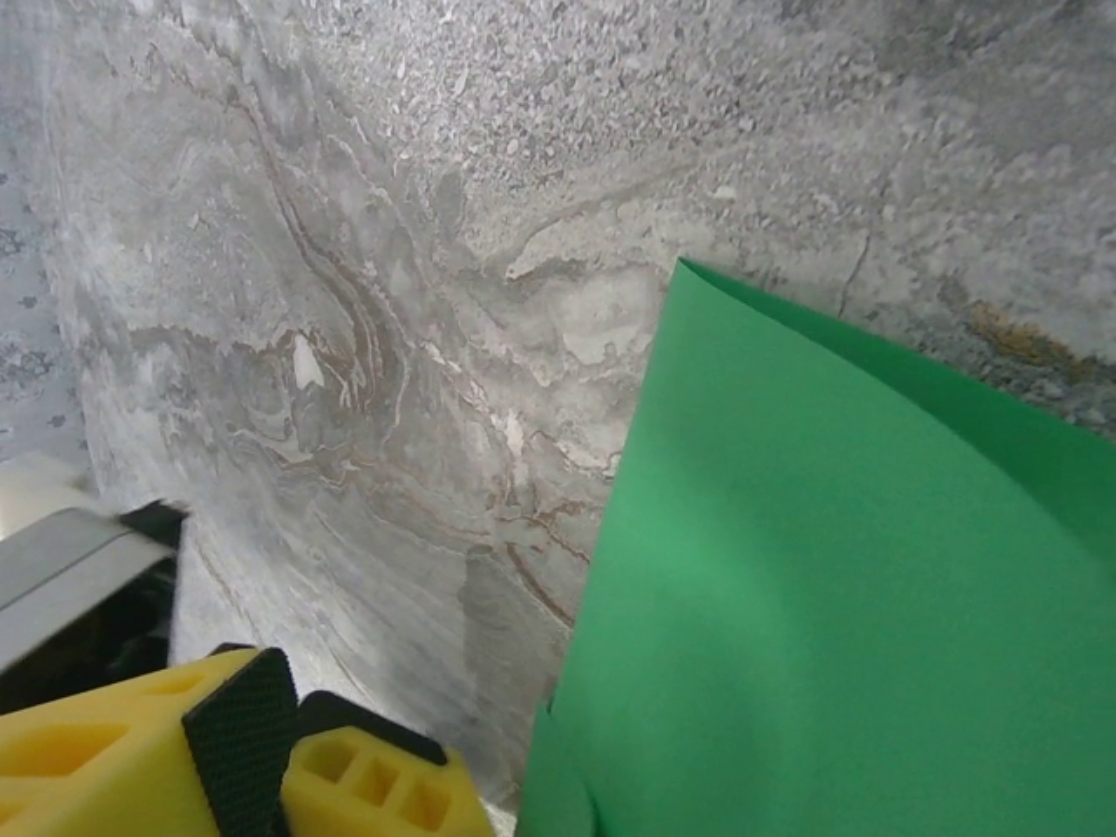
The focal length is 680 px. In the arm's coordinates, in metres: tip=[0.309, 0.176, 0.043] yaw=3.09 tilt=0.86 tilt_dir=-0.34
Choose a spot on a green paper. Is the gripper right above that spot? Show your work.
Green paper: pixel (846, 632)
Where the gripper would land: (682, 613)
Gap right in the image ≈ 0.027 m
Gap up in the image ≈ 0.008 m, after correcting for the viewing angle (in raw pixels, the point is below the landing spot)
Image right, in the arm's axes = (cos(yaw), sin(yaw)) = (cos(3.09), sin(3.09)) = (-0.999, 0.052)
Image up, in the arm's axes = (-sin(yaw), cos(yaw)) = (-0.052, -0.999)
Move = gap right × image right + gap up × image up = 0.027 × (-0.999, 0.052) + 0.008 × (-0.052, -0.999) = (-0.027, -0.007) m
Target = tip + move = (0.309, 0.176) + (-0.027, -0.007) = (0.282, 0.169) m
Distance to move = √((-0.027)² + (-0.007)²) = 0.028 m
Lined up (within 0.02 m)? 0.028 ≥ 0.02, so no
